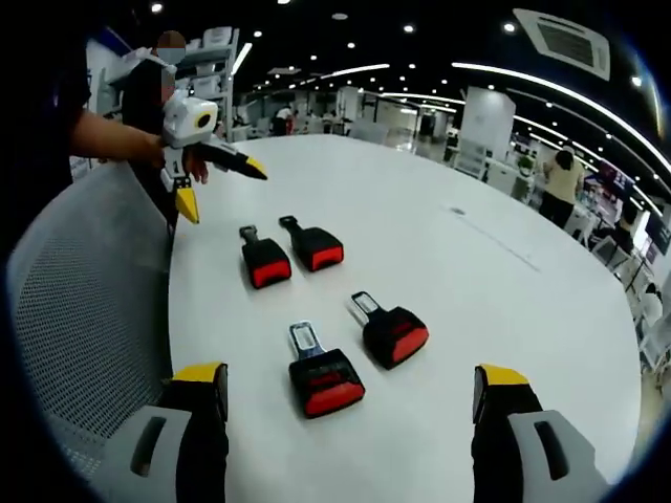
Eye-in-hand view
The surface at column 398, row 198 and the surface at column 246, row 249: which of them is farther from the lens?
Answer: the surface at column 398, row 198
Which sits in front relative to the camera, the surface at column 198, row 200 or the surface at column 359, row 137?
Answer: the surface at column 198, row 200
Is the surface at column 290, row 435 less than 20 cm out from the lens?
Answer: yes
